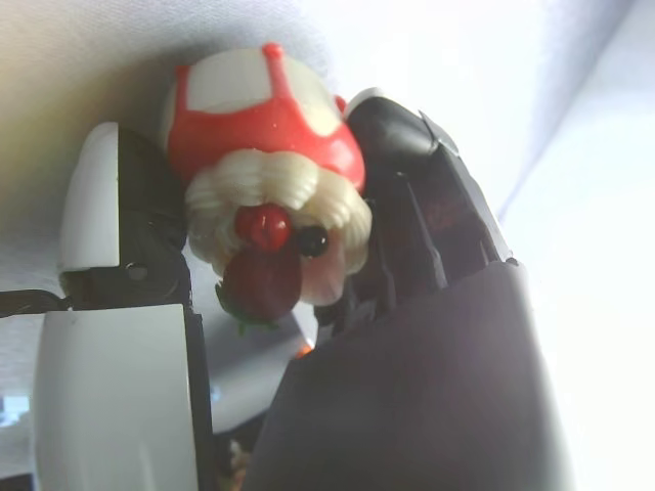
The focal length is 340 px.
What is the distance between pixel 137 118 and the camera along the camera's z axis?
0.346 feet

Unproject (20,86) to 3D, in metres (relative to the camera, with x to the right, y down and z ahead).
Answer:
(-0.085, -0.045, 0.084)

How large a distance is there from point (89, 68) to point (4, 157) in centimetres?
3.8

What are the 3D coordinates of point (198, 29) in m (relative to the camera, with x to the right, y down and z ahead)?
(-0.043, -0.065, 0.094)

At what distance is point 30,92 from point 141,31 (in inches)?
1.32

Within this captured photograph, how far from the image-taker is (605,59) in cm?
21.4

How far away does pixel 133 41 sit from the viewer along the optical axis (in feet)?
0.290

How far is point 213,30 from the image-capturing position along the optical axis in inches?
3.77

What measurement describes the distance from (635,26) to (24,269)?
0.333m

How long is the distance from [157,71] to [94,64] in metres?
0.015

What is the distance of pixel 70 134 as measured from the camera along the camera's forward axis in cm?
10.0

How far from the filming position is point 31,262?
0.129 metres

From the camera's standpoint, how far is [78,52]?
8.4 centimetres

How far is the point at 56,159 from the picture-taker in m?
0.103

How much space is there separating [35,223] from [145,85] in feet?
0.219

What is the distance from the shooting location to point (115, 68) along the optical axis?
92 millimetres

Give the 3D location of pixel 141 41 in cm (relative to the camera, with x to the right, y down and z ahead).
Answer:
(-5.6, -5.9, 8.9)
